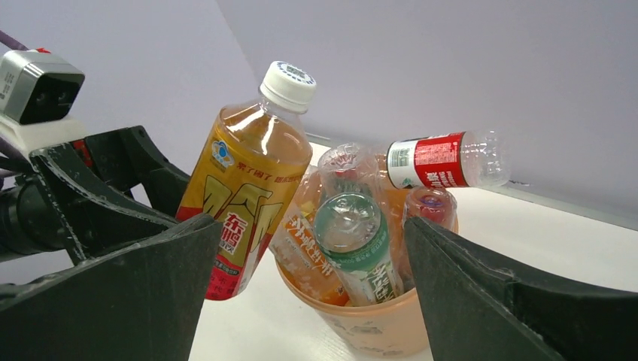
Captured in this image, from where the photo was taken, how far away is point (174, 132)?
79.8cm

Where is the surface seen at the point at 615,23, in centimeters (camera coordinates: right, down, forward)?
(36.5, -19.0, 39.4)

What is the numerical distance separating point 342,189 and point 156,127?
0.602 meters

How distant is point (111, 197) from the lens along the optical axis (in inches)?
8.16

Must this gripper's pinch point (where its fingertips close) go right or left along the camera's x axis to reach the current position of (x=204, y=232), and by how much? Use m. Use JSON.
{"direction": "left", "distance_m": 0.042}

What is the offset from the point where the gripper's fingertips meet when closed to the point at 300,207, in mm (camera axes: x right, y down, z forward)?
(-19, 21, 291)

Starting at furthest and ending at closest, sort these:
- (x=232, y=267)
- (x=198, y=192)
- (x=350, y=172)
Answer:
(x=350, y=172) > (x=232, y=267) > (x=198, y=192)

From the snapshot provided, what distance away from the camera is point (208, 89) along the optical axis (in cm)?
84.0

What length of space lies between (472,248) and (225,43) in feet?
2.887

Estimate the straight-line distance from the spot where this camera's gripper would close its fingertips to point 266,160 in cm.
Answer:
5.6

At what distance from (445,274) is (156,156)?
0.259 m

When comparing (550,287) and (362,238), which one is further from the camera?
(362,238)

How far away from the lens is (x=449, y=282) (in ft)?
0.325

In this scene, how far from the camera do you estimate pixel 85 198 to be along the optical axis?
200mm

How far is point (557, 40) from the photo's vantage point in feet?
1.446

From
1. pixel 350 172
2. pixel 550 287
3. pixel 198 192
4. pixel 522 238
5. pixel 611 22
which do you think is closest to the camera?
pixel 550 287

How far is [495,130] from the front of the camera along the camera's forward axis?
0.600 metres

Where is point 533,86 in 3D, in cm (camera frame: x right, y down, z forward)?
(34.1, -14.5, 50.4)

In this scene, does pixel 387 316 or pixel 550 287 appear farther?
pixel 387 316

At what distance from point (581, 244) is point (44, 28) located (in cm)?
100.2

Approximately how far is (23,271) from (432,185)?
29.91 inches

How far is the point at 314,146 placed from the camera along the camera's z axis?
37.03 inches

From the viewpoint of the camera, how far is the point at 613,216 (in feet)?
1.831

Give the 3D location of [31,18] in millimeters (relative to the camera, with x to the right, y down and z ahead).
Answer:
(-494, -278, 557)

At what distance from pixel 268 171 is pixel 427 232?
103 millimetres

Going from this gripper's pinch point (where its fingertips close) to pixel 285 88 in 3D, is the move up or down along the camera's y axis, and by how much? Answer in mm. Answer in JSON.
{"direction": "up", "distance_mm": 70}

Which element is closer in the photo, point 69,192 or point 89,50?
point 69,192
